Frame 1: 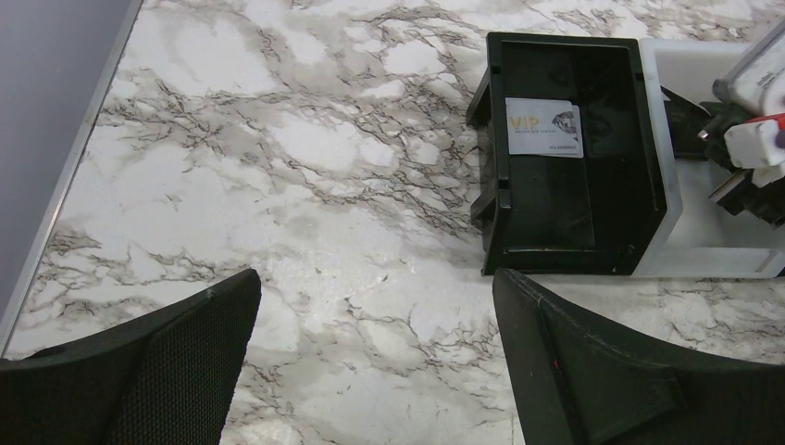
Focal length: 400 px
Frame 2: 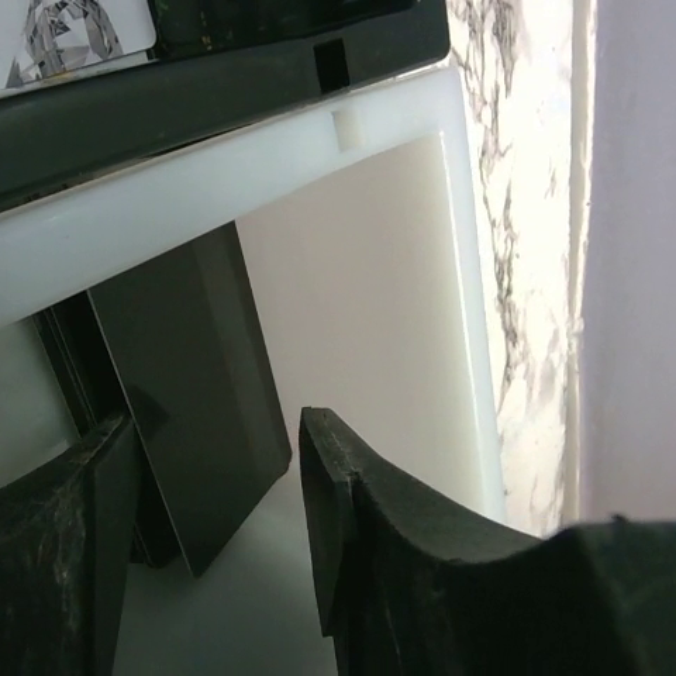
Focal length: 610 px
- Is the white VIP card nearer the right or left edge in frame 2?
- Left
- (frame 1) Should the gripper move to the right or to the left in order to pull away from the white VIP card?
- Left
